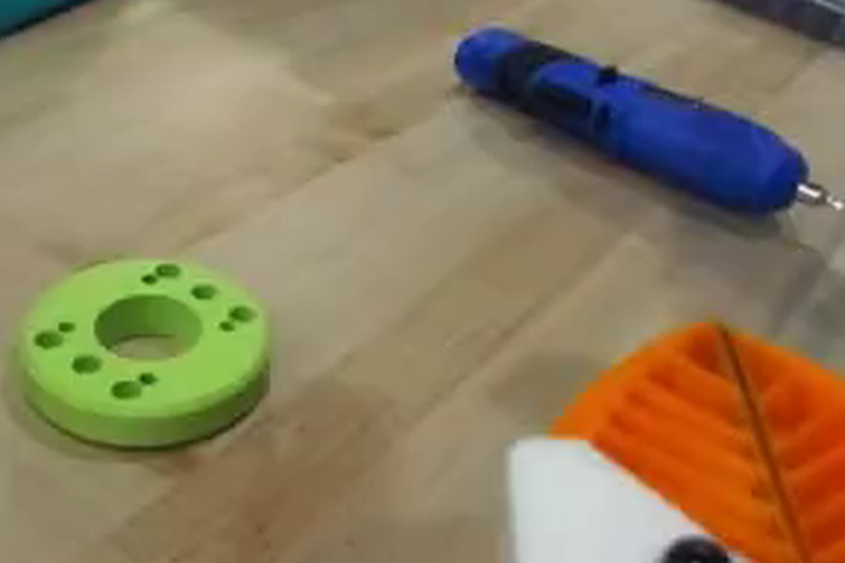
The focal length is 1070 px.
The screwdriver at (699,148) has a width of 4.2 cm.
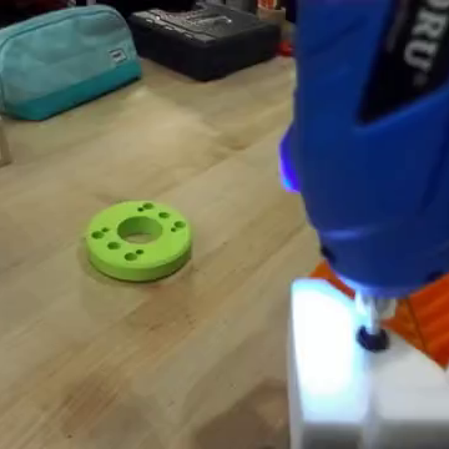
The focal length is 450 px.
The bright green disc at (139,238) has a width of 8.3 cm.
